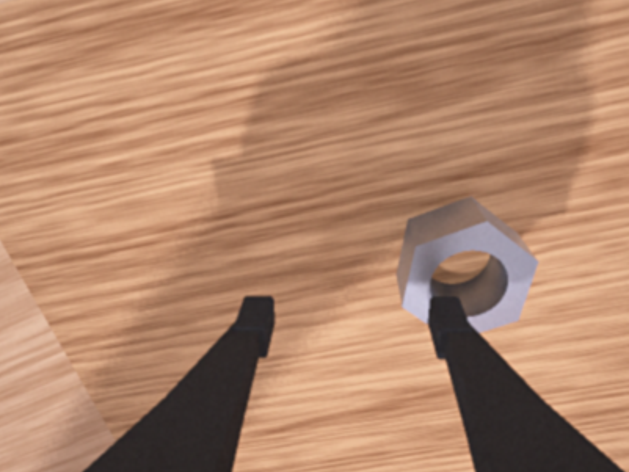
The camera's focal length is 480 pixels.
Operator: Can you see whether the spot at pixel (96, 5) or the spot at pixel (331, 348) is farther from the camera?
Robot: The spot at pixel (331, 348)
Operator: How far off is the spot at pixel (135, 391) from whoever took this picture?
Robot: 20 centimetres
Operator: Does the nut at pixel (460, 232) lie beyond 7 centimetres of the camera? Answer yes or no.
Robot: Yes
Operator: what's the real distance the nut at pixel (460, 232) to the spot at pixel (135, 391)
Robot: 15 centimetres
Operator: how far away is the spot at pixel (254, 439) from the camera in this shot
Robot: 21 centimetres
